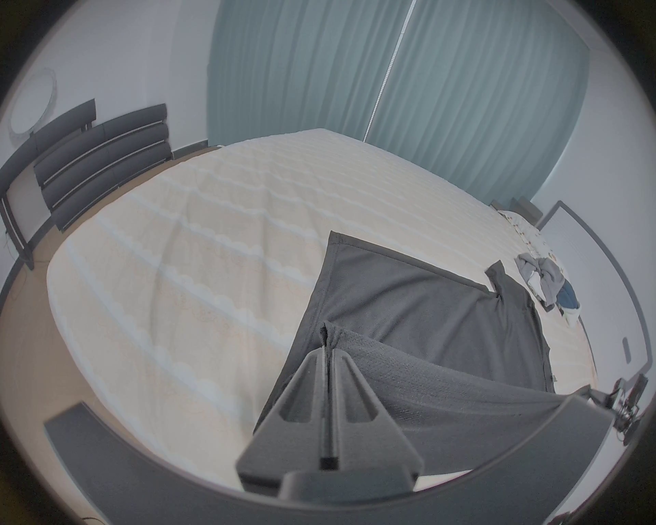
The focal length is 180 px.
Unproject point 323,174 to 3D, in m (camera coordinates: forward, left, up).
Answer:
(0.443, 0.009, 0.234)

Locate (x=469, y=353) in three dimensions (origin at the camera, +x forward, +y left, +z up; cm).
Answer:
(19.0, -20.0, -12.8)

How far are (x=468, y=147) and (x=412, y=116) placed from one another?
0.51 m

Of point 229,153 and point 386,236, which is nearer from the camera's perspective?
point 386,236

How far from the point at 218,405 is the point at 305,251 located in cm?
20.1

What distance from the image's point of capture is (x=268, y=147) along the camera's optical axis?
517 millimetres

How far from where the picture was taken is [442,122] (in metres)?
0.95

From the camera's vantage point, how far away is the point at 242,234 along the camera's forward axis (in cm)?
23.5

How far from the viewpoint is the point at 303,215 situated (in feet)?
0.98

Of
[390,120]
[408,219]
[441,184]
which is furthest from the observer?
[390,120]

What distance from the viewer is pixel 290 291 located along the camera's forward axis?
0.653 feet

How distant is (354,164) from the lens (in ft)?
1.88

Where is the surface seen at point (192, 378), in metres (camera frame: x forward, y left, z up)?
(0.113, 0.116, -0.100)

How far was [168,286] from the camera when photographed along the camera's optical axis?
15.7 cm

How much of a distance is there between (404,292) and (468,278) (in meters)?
0.20

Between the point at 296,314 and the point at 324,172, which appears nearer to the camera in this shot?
the point at 296,314

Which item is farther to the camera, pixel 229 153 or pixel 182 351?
pixel 229 153

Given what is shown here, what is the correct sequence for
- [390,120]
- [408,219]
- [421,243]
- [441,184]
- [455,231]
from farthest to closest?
[390,120], [441,184], [455,231], [408,219], [421,243]

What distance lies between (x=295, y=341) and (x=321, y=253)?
0.13 m

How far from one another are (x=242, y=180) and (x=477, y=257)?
602mm

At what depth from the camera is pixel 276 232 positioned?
255 millimetres

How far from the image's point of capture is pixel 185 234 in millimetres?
210

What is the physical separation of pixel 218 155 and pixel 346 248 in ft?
1.49
